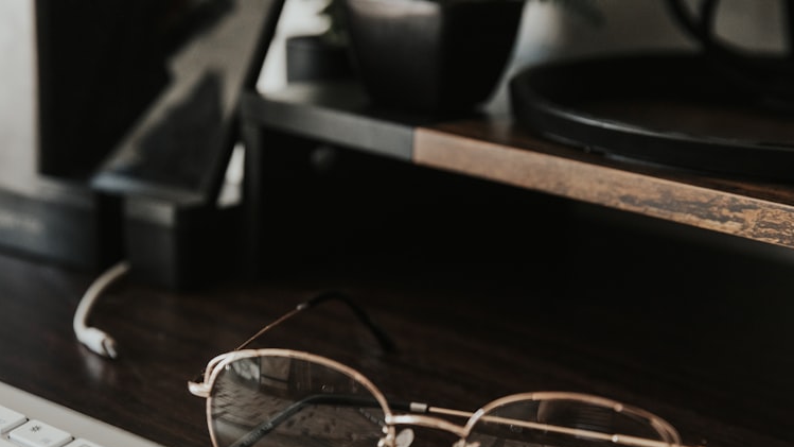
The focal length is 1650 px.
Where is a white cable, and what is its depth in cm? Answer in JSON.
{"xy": [85, 310], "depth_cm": 50.7}
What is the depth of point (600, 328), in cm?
53.8
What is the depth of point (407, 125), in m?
0.50
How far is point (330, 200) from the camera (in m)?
0.59
